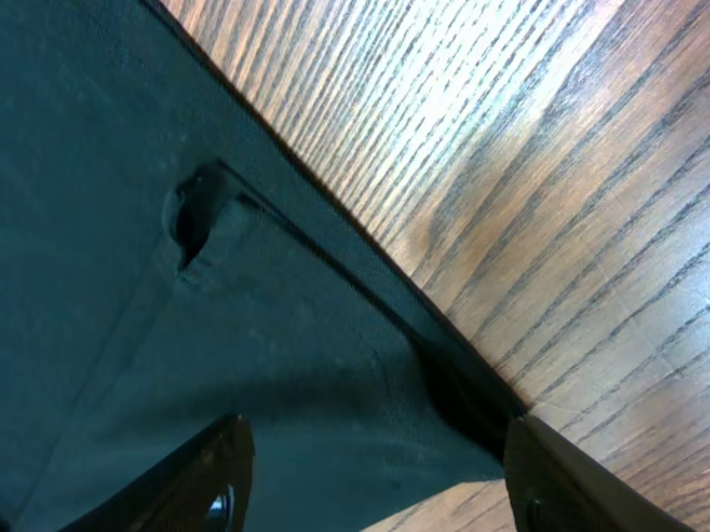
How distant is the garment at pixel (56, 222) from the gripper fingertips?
approx. 190 millimeters
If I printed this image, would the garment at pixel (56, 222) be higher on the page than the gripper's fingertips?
yes
